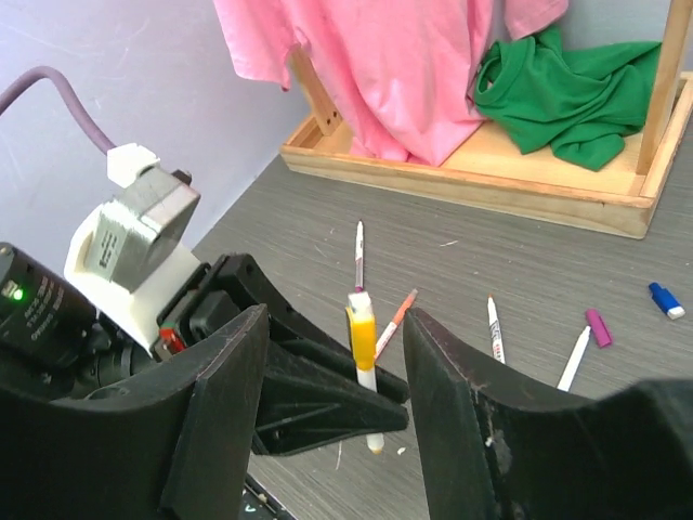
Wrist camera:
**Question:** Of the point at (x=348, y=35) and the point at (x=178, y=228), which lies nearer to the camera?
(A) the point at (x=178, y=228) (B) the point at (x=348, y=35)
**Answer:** A

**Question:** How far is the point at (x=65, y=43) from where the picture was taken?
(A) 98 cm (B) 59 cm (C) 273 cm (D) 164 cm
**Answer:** B

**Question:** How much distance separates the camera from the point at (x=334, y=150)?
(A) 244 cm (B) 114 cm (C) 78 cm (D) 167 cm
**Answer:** C

